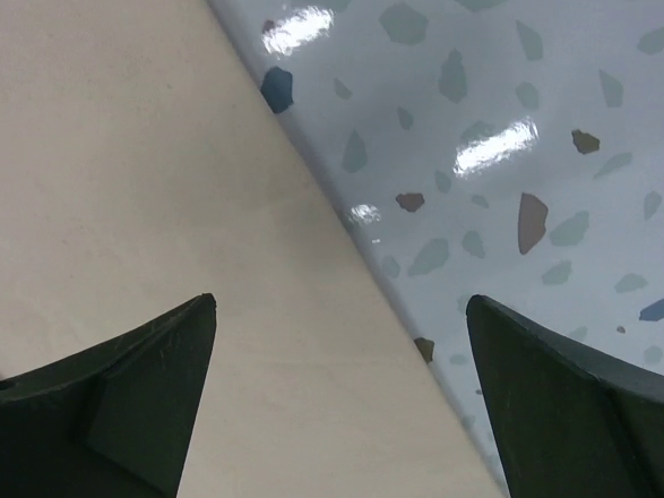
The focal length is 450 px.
> Estimate how far from the lens the spot at (169, 391) is. Use mm. Leave out the unit.
110
> Estimate how far from the lens the spot at (395, 264) is. Use mm. Leave out the unit.
189
> Estimate how far from the lens the spot at (123, 448) is. Use mm. Leave out the unit.
88
> Estimate how far from the lens the spot at (279, 113) is. Use mm. Leave out the unit.
162
> Estimate how far from the lens the spot at (515, 481) is. Use mm. Leave out the unit.
107
> Estimate how far from the lens the spot at (594, 246) is. Use mm. Leave out the unit.
181
> Camera-to-spot at (88, 395) range? Use mm. Leave out the unit.
77
